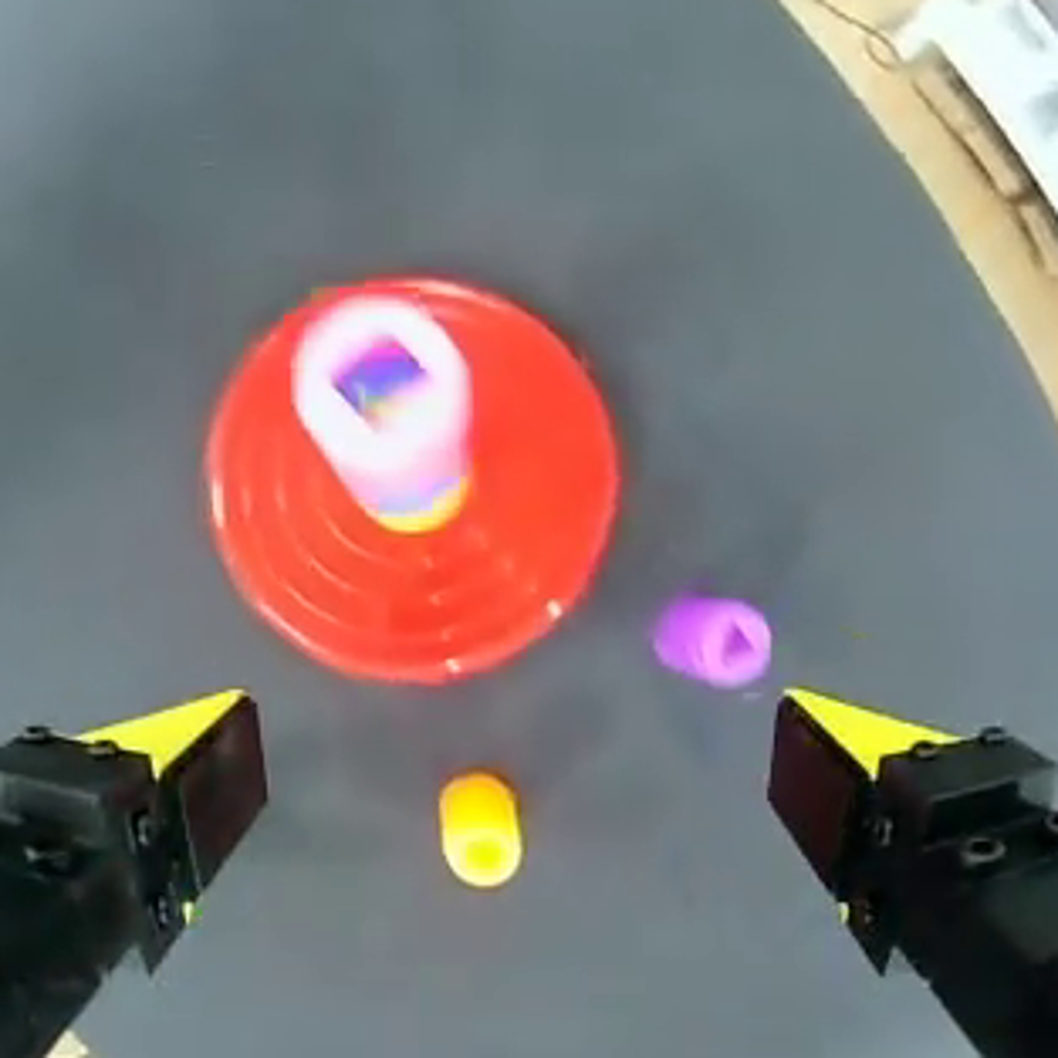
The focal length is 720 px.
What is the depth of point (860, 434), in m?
0.335
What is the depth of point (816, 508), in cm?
32.5
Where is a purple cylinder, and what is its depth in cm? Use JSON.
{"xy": [711, 643], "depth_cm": 25.8}
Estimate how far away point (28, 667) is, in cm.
26.6
